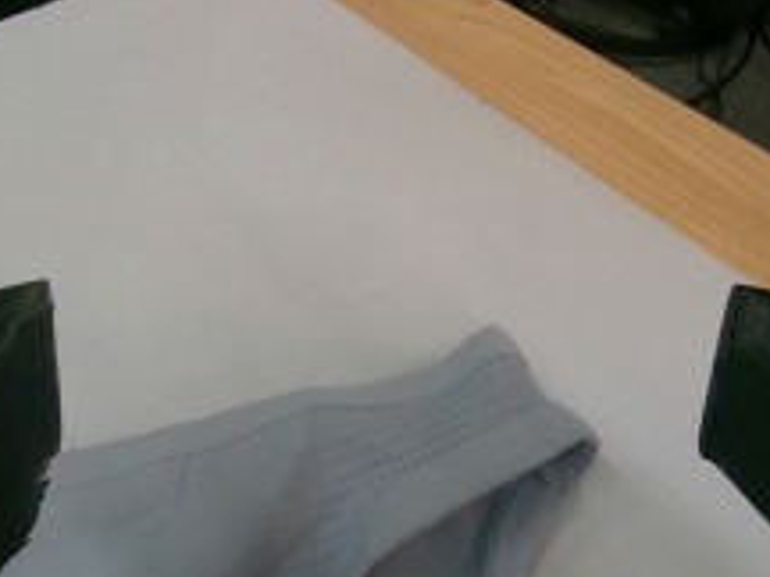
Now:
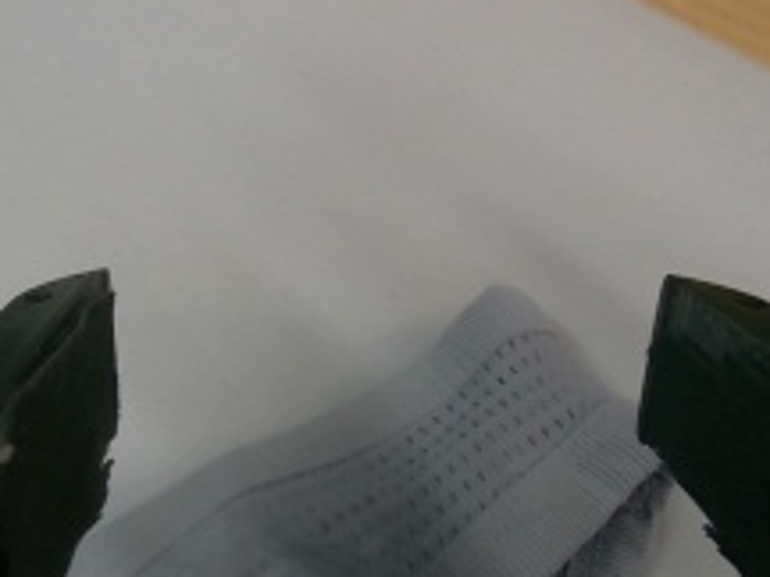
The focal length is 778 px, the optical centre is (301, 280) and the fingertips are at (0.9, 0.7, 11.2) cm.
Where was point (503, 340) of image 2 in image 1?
[492, 356]
